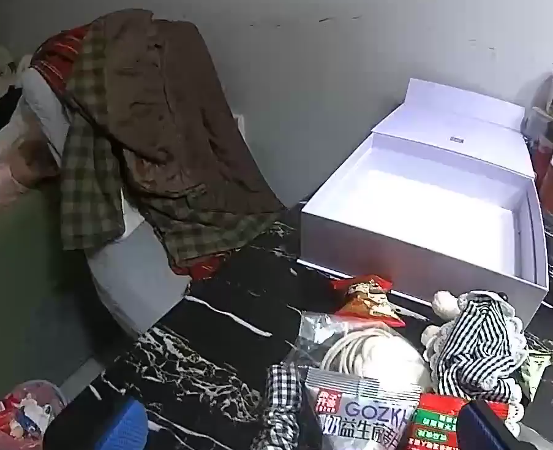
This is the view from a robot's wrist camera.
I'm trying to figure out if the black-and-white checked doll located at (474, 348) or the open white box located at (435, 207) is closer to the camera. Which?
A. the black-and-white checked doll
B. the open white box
A
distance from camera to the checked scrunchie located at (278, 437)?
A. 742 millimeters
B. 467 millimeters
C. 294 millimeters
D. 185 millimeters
D
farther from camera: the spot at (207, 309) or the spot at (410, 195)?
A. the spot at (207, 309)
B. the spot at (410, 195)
B
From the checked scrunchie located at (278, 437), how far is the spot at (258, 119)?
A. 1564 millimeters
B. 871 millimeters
B
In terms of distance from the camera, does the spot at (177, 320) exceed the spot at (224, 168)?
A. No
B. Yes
A
